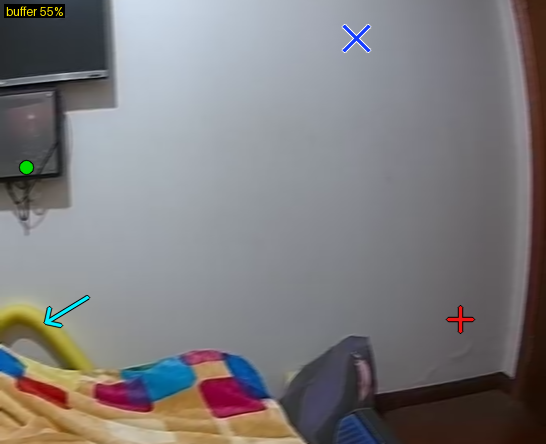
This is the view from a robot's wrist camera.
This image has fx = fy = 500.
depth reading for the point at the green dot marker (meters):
1.42
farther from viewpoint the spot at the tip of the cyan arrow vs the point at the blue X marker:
point at the blue X marker
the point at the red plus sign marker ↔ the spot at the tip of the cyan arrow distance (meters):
1.67
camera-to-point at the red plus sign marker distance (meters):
2.03
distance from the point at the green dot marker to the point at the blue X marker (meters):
1.28
